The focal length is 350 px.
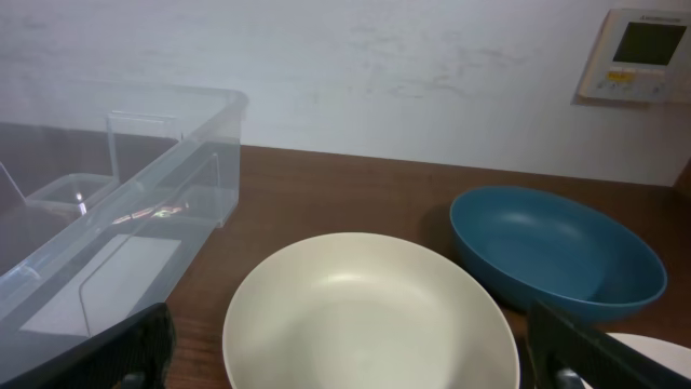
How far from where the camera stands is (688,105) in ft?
1.747

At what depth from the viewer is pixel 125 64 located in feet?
1.885

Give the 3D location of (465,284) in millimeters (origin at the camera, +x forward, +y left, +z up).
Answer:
(295, -104, -77)

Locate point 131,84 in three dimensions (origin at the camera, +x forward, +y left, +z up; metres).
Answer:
(0.419, 0.255, 0.131)

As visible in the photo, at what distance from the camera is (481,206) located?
0.437 metres

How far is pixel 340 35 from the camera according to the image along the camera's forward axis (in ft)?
1.729

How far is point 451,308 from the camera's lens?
297 millimetres

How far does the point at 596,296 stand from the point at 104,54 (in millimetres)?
760

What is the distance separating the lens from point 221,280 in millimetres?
339

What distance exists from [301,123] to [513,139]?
1.170 feet

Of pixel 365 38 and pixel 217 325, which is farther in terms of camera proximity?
pixel 365 38

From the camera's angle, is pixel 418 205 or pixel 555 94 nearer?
pixel 418 205

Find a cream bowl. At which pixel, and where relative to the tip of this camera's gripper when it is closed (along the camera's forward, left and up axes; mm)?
[371,318], offset (214, -26, -75)

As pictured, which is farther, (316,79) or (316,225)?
(316,79)

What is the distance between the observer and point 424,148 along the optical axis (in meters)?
0.604

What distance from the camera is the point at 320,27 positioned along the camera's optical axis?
1.721 feet

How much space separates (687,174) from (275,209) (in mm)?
672

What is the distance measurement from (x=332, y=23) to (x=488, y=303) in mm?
439
